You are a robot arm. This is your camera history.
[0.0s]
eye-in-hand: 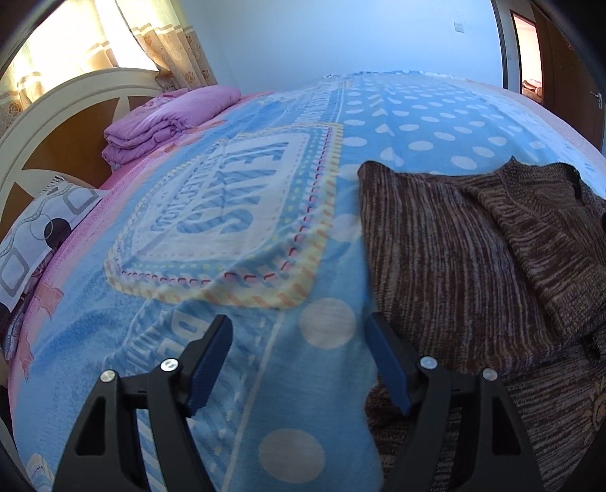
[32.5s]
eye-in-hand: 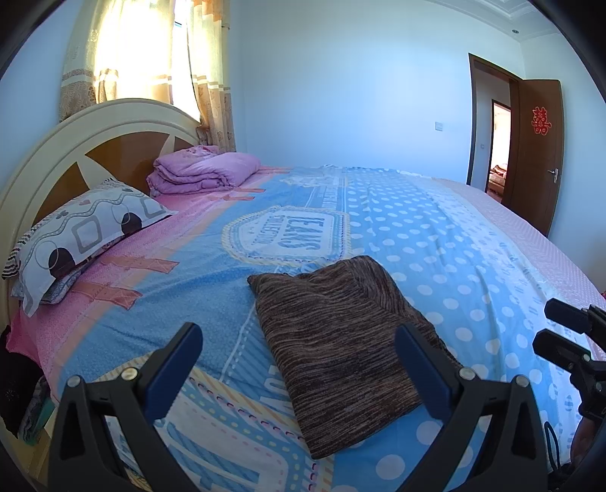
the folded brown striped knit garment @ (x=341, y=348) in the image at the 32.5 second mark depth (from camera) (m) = 0.243
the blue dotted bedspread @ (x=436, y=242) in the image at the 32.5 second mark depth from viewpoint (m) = 0.516
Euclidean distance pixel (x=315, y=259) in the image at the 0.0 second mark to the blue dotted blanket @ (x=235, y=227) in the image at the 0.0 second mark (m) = 0.083
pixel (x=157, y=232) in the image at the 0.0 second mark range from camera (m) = 0.229
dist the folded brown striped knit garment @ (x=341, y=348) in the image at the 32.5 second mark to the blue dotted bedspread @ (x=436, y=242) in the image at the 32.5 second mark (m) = 0.436
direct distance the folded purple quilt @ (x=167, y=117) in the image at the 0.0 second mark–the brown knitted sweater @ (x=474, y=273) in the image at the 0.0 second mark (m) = 0.851
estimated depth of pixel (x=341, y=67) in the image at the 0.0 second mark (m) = 1.412
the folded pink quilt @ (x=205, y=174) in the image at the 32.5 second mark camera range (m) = 0.958
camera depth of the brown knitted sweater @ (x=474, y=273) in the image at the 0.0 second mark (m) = 0.103
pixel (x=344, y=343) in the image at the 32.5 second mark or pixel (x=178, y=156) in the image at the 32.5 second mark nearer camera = pixel (x=344, y=343) in the image at the 32.5 second mark
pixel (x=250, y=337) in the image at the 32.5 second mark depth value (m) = 0.289
